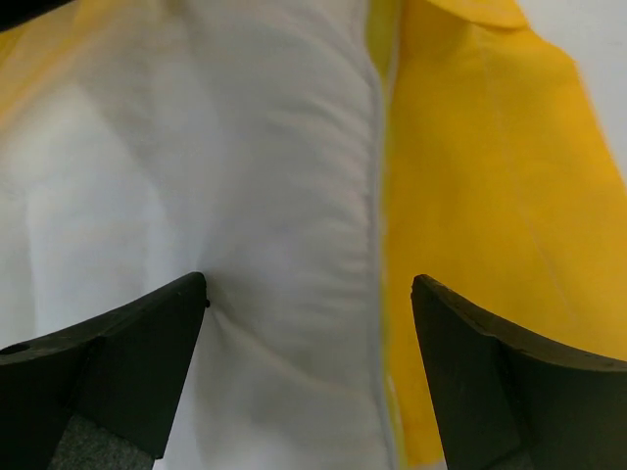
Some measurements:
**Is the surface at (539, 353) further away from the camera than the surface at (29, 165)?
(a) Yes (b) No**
b

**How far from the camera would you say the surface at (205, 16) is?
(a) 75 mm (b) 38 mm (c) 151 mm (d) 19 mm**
c

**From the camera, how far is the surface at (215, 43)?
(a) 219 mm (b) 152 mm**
b

